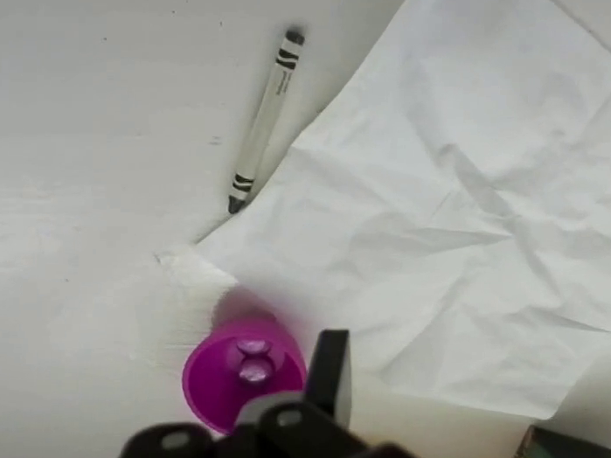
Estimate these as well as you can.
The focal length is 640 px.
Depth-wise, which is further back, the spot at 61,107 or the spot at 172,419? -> The spot at 172,419
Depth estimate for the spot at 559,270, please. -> 12.6 inches
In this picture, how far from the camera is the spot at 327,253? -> 12.9 inches
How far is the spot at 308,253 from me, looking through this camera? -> 12.9 inches
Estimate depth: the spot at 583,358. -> 13.2 inches
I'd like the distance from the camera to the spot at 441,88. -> 11.7 inches
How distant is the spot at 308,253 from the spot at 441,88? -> 4.1 inches
